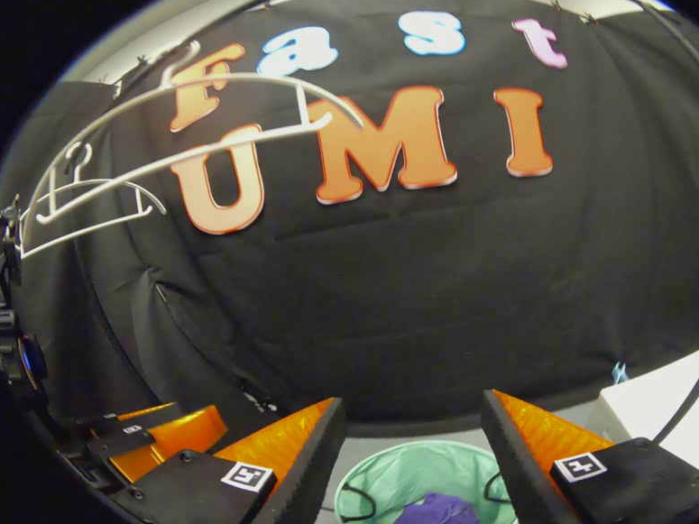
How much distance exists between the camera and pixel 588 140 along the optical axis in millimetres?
639

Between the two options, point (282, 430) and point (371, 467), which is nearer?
point (282, 430)

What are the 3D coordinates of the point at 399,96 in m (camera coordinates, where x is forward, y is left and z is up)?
(0.661, -0.109, 0.510)

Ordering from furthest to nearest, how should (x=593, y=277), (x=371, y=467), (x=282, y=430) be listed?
1. (x=593, y=277)
2. (x=371, y=467)
3. (x=282, y=430)

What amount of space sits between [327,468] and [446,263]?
78.1 cm

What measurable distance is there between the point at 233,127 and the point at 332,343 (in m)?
0.827

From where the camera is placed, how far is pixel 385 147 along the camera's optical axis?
0.714 metres

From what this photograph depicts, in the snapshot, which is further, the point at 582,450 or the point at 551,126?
the point at 551,126

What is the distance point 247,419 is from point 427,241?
1.154 m

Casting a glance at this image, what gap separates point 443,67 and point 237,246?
0.852 meters

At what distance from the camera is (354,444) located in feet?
3.302

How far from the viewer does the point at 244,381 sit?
111.7 centimetres

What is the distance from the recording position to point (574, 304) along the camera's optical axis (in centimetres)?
81.3

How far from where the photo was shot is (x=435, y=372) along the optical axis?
947mm

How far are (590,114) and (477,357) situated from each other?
1.093 metres

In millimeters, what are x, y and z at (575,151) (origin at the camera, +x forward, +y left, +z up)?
(660, -702, 433)

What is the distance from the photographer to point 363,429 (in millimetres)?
1088

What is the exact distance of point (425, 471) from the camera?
559mm

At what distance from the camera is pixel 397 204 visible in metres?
0.771

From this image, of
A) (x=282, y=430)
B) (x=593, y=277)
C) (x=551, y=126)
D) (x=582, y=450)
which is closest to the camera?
(x=582, y=450)

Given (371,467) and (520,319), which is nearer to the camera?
(371,467)

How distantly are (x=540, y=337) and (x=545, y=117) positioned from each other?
2.906ft

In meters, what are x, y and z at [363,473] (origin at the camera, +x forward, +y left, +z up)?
(0.529, -0.003, -0.580)
